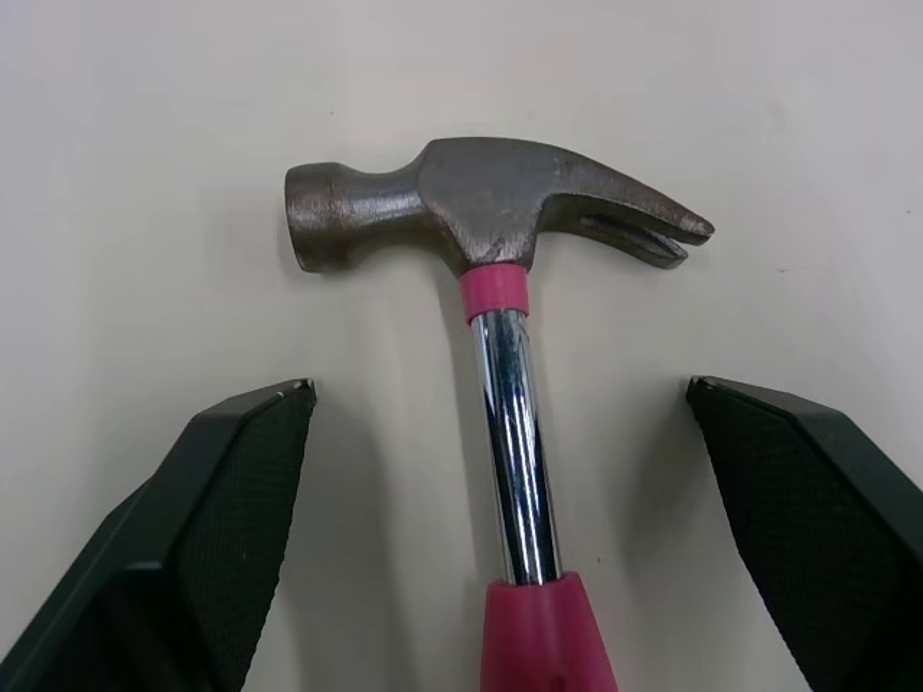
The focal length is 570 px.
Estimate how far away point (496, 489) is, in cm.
8.7
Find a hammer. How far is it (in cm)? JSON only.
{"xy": [476, 201], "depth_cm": 9.7}
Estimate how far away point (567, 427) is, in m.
0.103
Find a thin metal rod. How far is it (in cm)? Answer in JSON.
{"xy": [501, 338], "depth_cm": 9.4}
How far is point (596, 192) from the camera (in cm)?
10.0
